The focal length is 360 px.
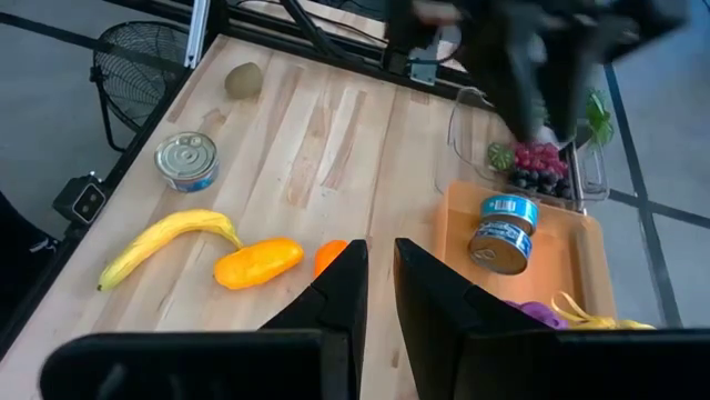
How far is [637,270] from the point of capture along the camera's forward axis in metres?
1.657

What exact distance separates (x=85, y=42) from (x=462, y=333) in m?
2.271

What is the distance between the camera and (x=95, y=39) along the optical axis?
5.745 ft

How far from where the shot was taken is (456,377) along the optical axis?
62mm

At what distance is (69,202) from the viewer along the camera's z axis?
0.447m

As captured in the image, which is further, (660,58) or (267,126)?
(660,58)

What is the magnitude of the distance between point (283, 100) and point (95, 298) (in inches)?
16.48

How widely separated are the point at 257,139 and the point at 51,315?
1.184 ft

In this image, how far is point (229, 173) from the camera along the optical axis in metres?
0.566

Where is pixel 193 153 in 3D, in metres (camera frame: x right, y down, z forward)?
(-0.232, -0.063, 0.526)

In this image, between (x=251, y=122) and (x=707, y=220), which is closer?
(x=251, y=122)

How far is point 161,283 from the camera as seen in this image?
0.469m

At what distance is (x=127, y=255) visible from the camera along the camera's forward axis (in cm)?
45.2

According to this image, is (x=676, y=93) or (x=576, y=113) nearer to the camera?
(x=576, y=113)

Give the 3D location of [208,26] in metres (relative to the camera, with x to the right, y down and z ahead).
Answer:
(-0.280, -0.330, 0.694)

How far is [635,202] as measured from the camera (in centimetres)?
187.3

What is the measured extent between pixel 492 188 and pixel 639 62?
2828 mm

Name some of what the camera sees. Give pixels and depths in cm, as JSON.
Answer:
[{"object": "orange tray", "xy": [560, 261], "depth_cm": 59.2}]
